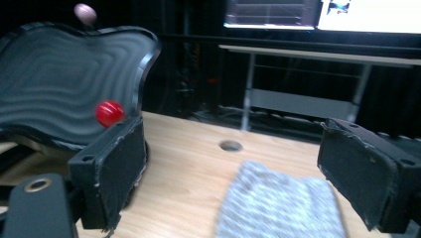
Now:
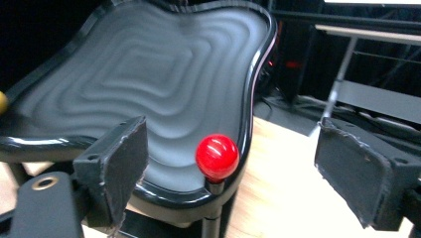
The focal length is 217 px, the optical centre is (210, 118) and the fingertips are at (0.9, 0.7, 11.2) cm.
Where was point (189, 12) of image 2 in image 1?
[94, 35]
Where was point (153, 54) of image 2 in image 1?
[65, 66]
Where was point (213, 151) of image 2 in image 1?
[107, 110]
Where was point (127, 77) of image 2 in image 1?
[44, 84]
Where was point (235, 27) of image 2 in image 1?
[132, 44]
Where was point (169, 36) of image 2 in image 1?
[78, 52]
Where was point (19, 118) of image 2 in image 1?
out of view
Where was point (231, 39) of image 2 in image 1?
[129, 52]
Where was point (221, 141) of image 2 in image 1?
[113, 105]
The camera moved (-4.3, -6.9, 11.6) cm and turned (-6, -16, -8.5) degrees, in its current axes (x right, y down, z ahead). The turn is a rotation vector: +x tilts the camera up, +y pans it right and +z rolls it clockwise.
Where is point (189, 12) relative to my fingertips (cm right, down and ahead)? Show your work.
Same point in image 1: (94, 35)
Lens distortion: small, but the shift is too small to rely on once the turn is undone
Depth by eye: about 31.7 cm
Right of the camera: about -3.1 cm
Down from the camera: about -15.7 cm
From the fingertips = (right, down, depth) - fingertips = (-3.1, -15.7, 31.7) - (0.9, 0.7, 11.2) = (-4.0, -16.4, 20.5) cm
Between the fingers? no
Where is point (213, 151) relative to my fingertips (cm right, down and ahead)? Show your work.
Same point in image 1: (107, 110)
Lens distortion: small
Without the rotation = (107, 110) rotated by (6, 16, 8.5) degrees = (177, 79)
Disparity in y = 79 - 151 = -72 px
Pixels from centre = 79 - 118 = -39 px
Depth = (focal length * move down - pixels from centre * move ahead) / disparity = (217 * (-6.9) - (-39) * 11.6) / (-72) = (-1497.3 - (-452.4)) / (-72) = -1044.9 / (-72) = 14.5 cm
Right of the camera = (x - centre x) * depth / focal length = (213 - 210) * 14.5 / 217 = 0.2 cm
Down from the camera = (y - centre y) * depth / focal length = (151 - 118) * 14.5 / 217 = 2.2 cm
From the fingertips = (right, down, depth) - fingertips = (0.2, 2.2, 14.5) - (0.9, 0.7, 11.2) = (-0.7, 1.5, 3.3) cm
Between the fingers? no
